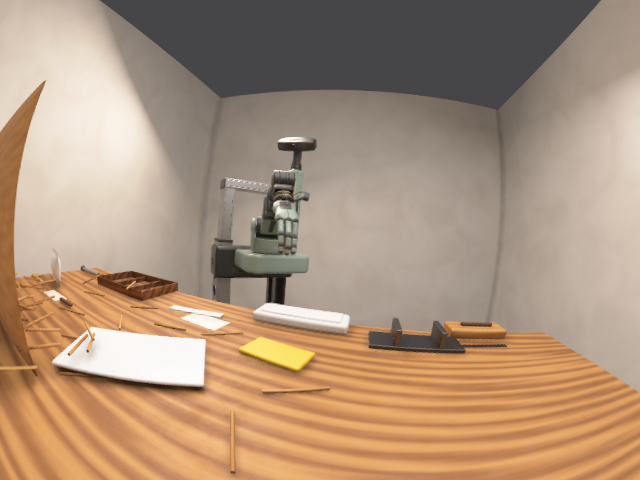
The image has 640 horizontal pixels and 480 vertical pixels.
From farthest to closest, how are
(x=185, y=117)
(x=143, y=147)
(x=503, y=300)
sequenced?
1. (x=185, y=117)
2. (x=503, y=300)
3. (x=143, y=147)

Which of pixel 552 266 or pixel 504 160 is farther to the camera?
pixel 504 160

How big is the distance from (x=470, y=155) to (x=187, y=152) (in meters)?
3.00

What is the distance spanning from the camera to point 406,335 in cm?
66.8

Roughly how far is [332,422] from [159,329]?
0.48 meters

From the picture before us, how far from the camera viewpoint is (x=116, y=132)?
58.11 inches

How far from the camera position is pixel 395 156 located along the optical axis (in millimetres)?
2476

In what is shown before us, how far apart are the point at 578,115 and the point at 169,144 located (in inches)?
134.45

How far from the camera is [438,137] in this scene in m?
2.39

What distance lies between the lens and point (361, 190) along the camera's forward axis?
254.6 cm

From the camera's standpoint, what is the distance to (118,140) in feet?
4.98

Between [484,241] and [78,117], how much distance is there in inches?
144.76

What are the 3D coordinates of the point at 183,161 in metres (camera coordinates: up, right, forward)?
(0.822, -1.429, 2.389)

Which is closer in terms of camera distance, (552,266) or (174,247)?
(552,266)

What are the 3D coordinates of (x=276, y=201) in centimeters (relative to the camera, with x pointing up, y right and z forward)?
(11.4, -12.9, 76.0)

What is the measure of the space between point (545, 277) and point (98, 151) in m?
3.49

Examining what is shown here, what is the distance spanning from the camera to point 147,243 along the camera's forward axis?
79.62 inches

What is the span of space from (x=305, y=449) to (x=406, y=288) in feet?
7.89

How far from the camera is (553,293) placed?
132.7cm

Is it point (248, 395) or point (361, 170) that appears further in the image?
point (361, 170)

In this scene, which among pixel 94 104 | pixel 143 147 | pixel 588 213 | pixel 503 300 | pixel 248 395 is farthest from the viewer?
pixel 503 300

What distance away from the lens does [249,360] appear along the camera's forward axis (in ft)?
1.61

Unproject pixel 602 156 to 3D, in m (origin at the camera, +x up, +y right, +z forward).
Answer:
(0.500, 1.693, 0.833)
